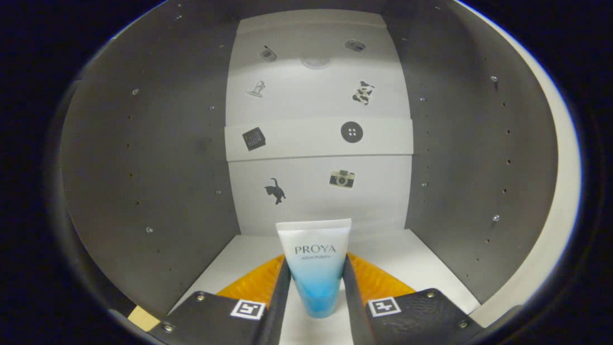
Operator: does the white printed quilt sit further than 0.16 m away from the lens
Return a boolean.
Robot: I can't see the white printed quilt here.
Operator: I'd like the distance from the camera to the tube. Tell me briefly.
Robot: Roughly 0.108 m.
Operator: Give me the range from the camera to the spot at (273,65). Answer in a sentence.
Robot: Its depth is about 0.312 m.
